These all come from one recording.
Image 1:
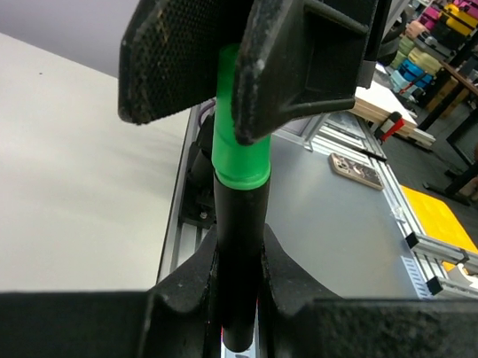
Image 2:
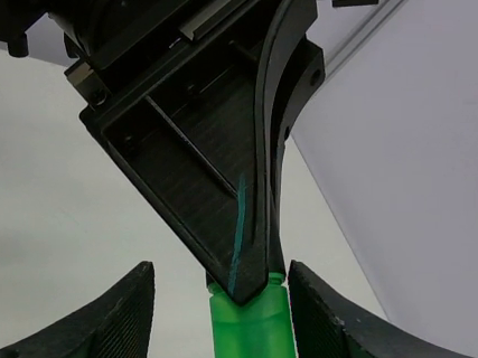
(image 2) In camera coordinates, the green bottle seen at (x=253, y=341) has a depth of 0.132 metres.
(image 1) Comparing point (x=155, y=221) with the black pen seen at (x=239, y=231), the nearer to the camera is the black pen seen at (x=239, y=231).
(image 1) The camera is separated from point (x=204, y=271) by 0.093 metres.
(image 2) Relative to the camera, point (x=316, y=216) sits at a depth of 0.831 metres.
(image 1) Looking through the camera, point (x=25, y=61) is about 0.630 metres away.
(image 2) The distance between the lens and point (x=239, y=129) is 0.163 metres.
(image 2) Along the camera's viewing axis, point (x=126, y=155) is 0.163 metres out.
